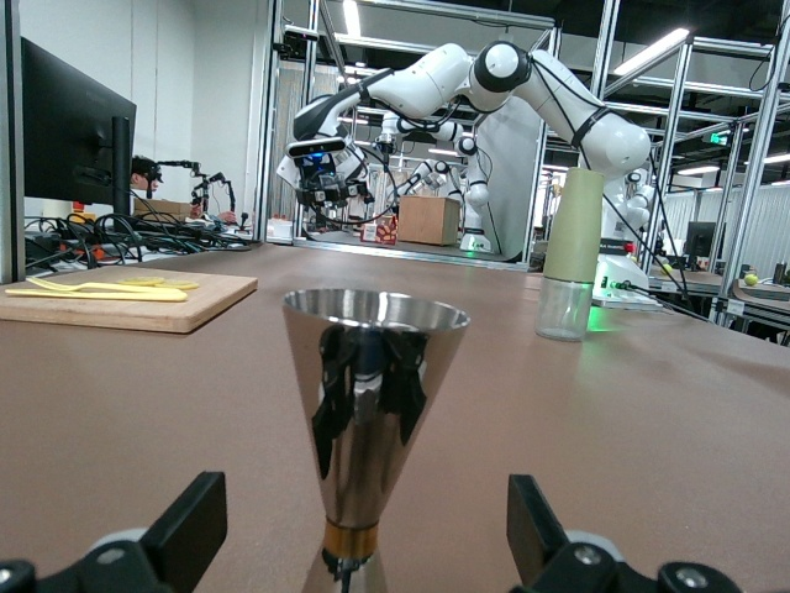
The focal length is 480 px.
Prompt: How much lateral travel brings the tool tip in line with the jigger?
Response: right 0.2 in

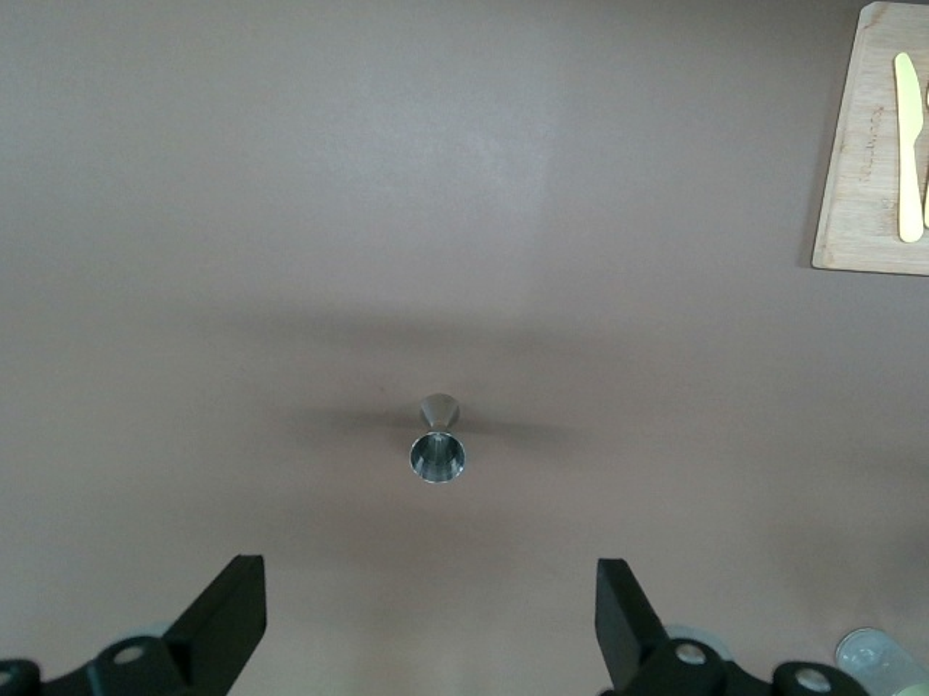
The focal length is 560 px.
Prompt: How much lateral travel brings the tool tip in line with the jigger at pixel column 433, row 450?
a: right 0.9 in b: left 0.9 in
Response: b

